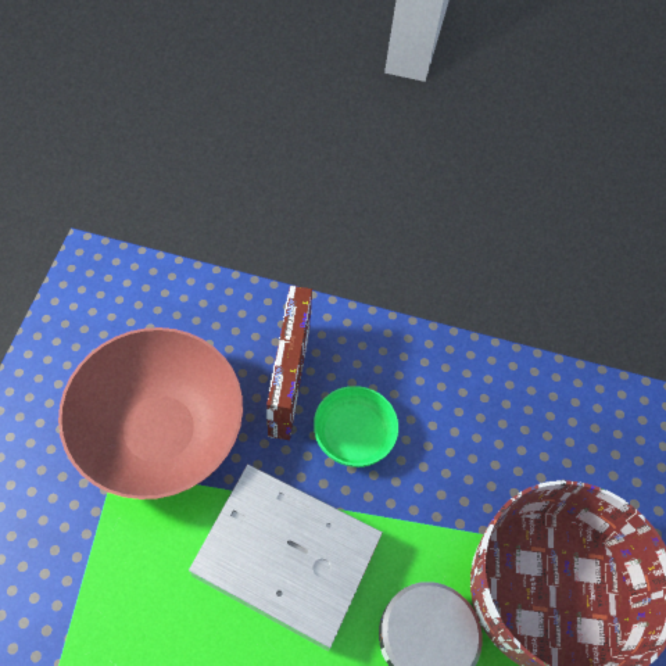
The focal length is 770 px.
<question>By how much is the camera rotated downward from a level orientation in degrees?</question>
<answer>approximately 62°</answer>
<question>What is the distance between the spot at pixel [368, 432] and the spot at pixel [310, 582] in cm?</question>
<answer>approximately 16 centimetres</answer>
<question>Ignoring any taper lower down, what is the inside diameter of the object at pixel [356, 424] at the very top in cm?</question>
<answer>approximately 8 centimetres</answer>
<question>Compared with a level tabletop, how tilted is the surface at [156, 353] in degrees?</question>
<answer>approximately 56°</answer>
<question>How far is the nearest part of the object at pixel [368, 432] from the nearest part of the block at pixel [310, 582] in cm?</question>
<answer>approximately 4 centimetres</answer>
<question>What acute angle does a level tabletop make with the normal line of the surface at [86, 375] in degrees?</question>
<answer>approximately 22°</answer>
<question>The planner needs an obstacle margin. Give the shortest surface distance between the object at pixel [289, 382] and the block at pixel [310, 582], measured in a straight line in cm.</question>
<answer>approximately 4 centimetres</answer>
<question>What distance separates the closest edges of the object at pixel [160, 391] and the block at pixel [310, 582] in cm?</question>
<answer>approximately 2 centimetres</answer>
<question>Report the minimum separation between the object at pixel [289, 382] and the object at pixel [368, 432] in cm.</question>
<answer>approximately 2 centimetres</answer>
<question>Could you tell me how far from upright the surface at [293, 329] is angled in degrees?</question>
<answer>approximately 90°</answer>
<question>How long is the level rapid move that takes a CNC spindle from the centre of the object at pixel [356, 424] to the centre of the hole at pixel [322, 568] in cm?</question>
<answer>approximately 14 centimetres</answer>
